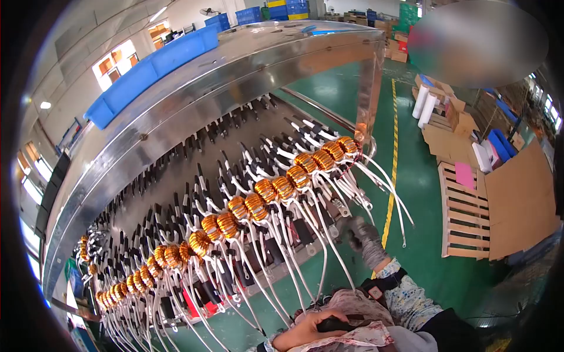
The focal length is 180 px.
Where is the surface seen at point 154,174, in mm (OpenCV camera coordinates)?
(-652, -8, 677)

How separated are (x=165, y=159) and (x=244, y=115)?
0.42m

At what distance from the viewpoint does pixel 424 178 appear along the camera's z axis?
1431mm

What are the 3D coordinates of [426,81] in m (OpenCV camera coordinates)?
(2.134, -1.490, 1.974)

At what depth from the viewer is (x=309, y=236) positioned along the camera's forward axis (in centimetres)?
42.0

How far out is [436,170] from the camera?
148.7 centimetres

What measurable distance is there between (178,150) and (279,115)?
0.51 metres

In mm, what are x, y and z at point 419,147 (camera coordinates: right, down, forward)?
(1417, -315, 1628)

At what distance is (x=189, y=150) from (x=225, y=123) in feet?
0.70

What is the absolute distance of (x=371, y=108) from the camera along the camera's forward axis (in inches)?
15.33

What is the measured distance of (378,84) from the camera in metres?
0.35

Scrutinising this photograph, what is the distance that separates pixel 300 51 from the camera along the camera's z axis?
188 millimetres

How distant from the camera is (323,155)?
50.0 centimetres

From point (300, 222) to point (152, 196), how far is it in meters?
0.68

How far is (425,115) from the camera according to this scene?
171.9cm

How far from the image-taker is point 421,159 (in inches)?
60.47
